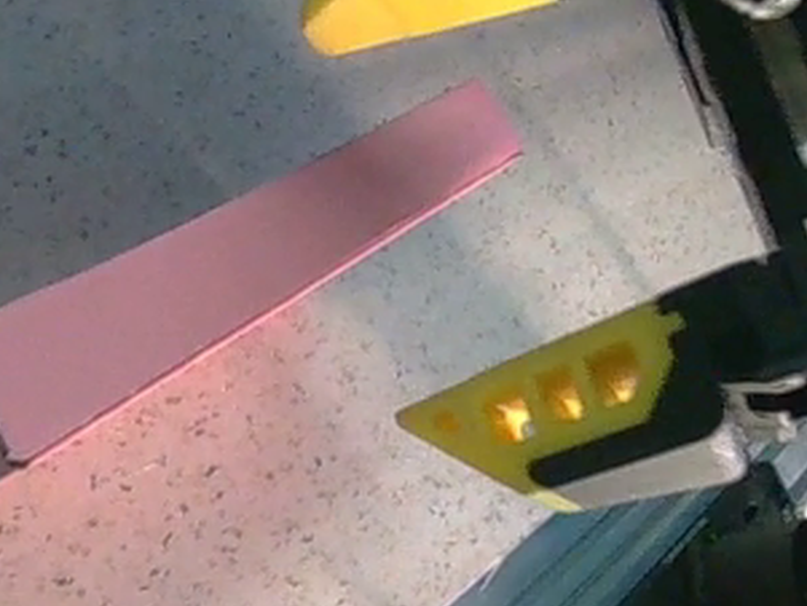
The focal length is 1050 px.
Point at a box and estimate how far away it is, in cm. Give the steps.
Location: (164, 307)
Edges: (122, 254), (190, 363)
Apparent size = sqrt((190 - 122)^2 + (363 - 254)^2) = 128 px
True size ≈ 2.8 cm
Depth = focal length * true size / apparent size = 1050 * 2.8 / 128 = 23.0 cm
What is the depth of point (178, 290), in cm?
23.4
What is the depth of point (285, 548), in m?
0.39
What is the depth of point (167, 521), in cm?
36.2
